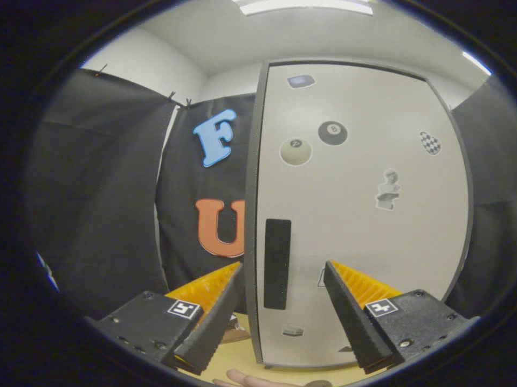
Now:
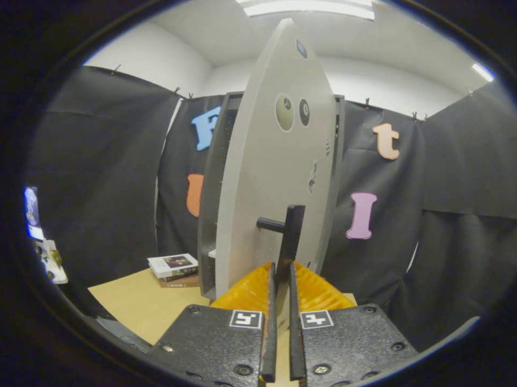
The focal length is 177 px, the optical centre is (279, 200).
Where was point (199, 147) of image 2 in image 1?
[206, 163]
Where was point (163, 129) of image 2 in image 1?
[158, 142]
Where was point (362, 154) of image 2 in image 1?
hidden
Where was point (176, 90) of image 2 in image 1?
[171, 95]
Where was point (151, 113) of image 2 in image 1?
[146, 122]
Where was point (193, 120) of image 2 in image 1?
[195, 130]
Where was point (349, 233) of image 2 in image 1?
hidden
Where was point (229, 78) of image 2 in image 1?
[227, 87]
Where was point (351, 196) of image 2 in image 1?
hidden
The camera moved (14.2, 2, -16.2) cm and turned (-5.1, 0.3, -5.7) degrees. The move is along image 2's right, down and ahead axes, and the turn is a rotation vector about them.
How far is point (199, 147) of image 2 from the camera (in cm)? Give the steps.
Match in image 1: (206, 163)
Lens distortion: too large to triangulate
Estimated depth ~ 100.3 cm
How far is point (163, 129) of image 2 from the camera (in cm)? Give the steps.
Match in image 1: (158, 142)
Lens distortion: too large to triangulate
Estimated depth ~ 93.0 cm
